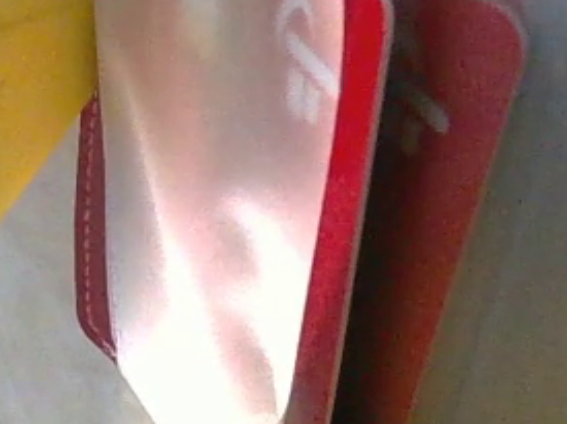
I'd like the distance from the camera to point <530, 301>. Roughly is fine. Tell me briefly. -> About 7 cm from the camera.
What is the depth value of point <547, 217>? Roughly is fine. Tell me briefly. -> The camera is 7 cm from point <547, 217>.
Can you tell how far point <518, 130> is from the camera? Roughly is fine. Tell me briefly. -> That's 7 cm.
I want to know how far point <491, 256> is from the camera. Roughly is fine. Tell me briefly. -> That's 7 cm.
What is the distance between the camera and point <58, 52>? Roughly is fine. Tell me briefly. -> That's 11 cm.
what depth is point <483, 73> at
Roughly is fine. Tell me briefly. -> About 7 cm.
Find the depth of point <275, 190>. Roughly is fine. Tell me briefly. -> Roughly 8 cm from the viewpoint.
What is the Euclidean distance between point <483, 73> and point <58, 52>? Roughly is fine. Tell me briefly. -> It's about 6 cm.
